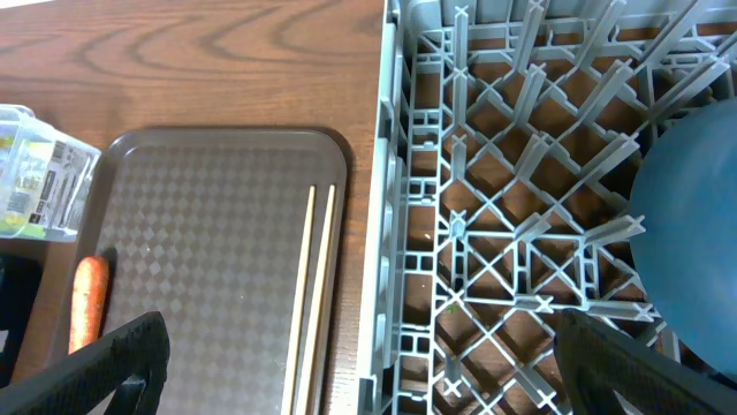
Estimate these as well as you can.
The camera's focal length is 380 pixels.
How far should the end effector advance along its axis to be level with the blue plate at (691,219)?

Still 12.5 centimeters.

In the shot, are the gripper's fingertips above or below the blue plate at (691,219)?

The gripper's fingertips appear below the blue plate at (691,219) in the shot.

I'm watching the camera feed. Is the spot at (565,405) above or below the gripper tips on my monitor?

In the image, the spot at (565,405) is below the gripper tips.

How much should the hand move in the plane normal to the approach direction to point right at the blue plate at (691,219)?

Move the gripper 19.2 centimeters right and 2.7 centimeters down.

